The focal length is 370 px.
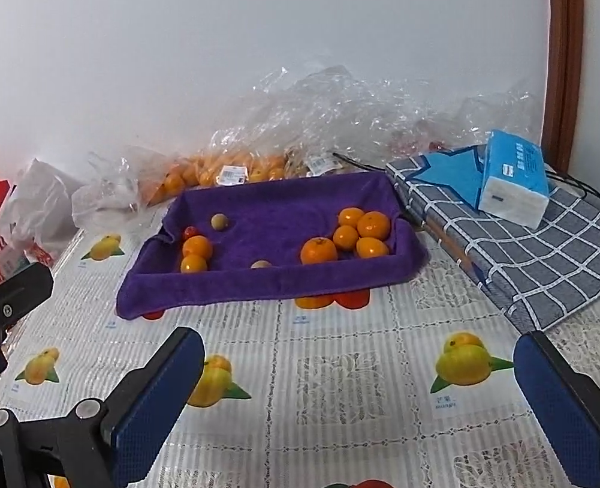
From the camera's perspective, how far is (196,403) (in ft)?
1.033

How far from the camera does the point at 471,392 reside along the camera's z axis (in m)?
0.274

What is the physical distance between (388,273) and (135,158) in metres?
0.442

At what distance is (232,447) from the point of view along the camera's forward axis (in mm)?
277

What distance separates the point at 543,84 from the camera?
0.581 metres

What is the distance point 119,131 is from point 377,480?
0.771 meters

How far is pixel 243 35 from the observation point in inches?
23.13

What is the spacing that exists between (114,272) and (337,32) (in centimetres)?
54.3

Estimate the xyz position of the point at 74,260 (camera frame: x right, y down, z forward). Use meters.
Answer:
(-0.389, 0.033, 0.546)

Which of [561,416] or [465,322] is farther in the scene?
[465,322]

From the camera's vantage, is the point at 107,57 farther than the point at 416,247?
Yes

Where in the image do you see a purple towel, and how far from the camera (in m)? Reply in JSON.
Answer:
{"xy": [257, 280], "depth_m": 0.405}

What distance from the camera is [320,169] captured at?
0.589 m

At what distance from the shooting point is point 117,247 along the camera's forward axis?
0.554 m

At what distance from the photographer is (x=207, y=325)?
1.308ft

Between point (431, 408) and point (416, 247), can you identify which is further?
point (416, 247)

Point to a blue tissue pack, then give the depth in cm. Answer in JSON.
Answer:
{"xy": [515, 178], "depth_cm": 39.6}

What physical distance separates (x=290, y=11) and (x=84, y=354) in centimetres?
61.7

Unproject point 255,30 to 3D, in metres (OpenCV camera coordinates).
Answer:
(-0.094, -0.379, 0.583)
